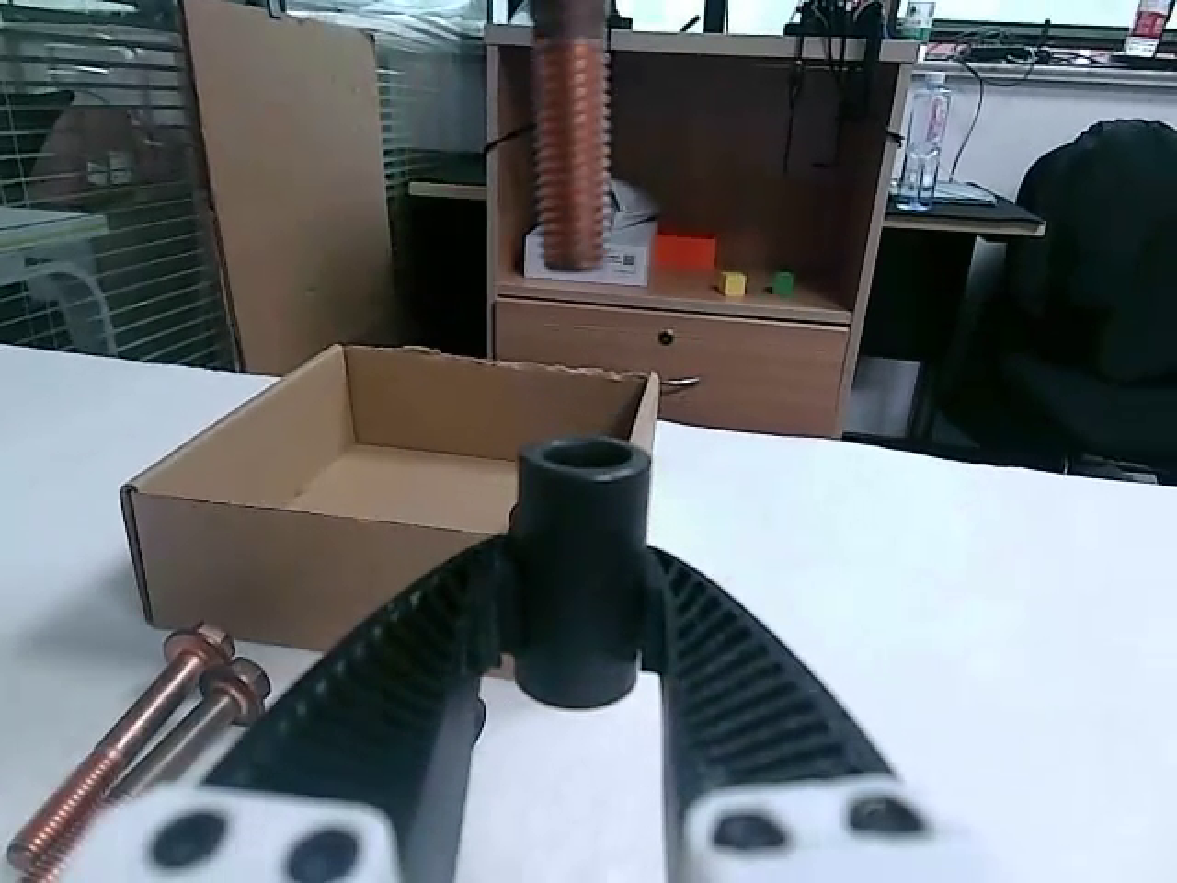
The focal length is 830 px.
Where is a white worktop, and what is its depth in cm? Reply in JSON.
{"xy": [955, 550], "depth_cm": 35.9}
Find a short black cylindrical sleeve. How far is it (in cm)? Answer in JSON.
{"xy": [580, 543], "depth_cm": 11.8}
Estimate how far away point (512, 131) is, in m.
1.25
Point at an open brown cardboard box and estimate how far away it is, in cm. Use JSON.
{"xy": [293, 536], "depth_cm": 25.8}
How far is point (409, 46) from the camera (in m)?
1.72
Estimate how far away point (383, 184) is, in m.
1.61
